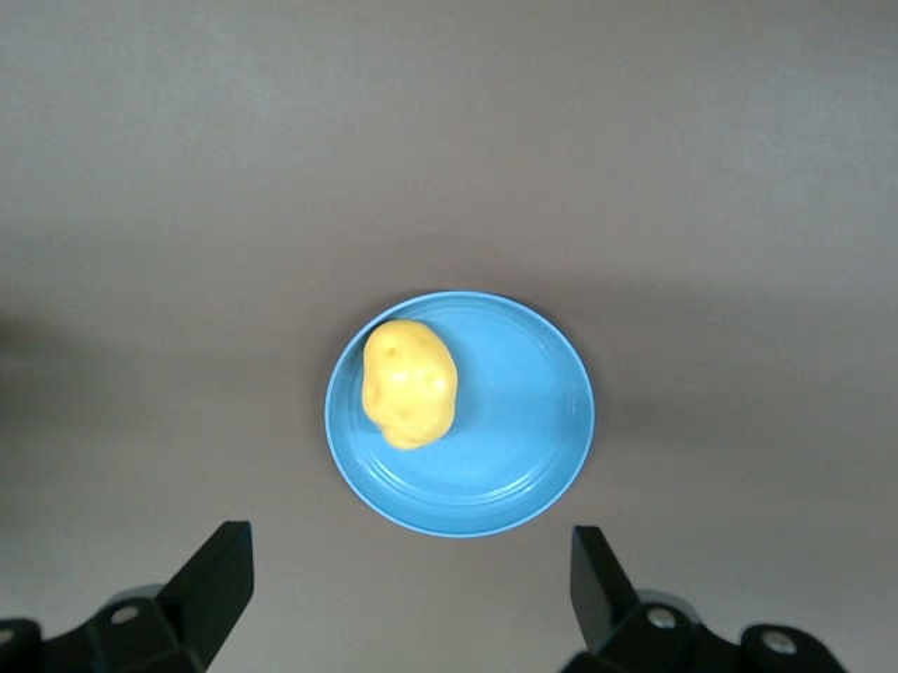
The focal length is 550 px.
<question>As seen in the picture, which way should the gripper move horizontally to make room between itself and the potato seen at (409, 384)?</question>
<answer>right</answer>
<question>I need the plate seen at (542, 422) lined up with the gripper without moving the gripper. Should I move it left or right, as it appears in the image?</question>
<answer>left</answer>
